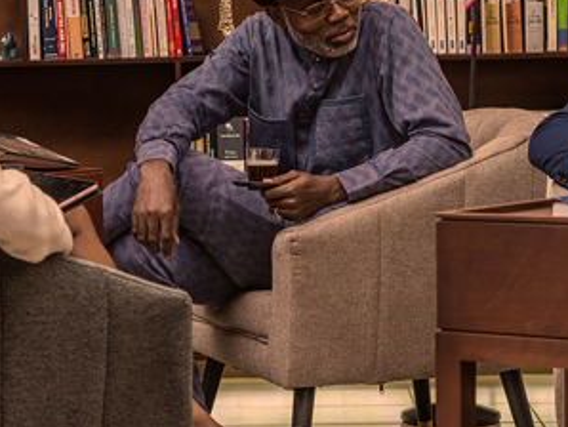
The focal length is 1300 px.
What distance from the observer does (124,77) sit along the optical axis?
4.32 metres

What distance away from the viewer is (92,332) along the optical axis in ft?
5.44

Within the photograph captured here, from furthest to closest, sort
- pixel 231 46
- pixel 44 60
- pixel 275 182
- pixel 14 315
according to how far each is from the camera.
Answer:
pixel 44 60 > pixel 231 46 > pixel 275 182 > pixel 14 315

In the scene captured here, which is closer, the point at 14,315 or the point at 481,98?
the point at 14,315

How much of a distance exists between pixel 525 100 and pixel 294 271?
199 centimetres

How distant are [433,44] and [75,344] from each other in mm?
2624

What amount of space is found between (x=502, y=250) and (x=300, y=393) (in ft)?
3.90

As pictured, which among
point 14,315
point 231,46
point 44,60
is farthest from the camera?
point 44,60

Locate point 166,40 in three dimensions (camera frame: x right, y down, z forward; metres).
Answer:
(-0.37, -0.54, 4.09)

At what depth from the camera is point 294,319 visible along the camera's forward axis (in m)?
2.61

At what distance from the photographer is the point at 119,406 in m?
1.71

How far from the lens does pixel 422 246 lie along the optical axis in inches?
106

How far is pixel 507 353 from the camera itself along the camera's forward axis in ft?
5.13

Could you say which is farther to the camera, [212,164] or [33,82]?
[33,82]

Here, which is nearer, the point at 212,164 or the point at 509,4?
the point at 212,164

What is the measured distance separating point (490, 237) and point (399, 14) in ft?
4.88

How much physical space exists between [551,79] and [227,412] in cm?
159

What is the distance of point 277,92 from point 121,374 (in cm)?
144

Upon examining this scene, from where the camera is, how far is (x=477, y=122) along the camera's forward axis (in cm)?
319

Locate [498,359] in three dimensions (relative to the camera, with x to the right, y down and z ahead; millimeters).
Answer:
(259, 177, 1577)

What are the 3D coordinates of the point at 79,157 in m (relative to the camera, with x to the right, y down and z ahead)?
(-0.68, -0.19, 4.35)

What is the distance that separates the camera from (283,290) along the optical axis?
2.61 m

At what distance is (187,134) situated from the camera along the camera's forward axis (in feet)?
9.75
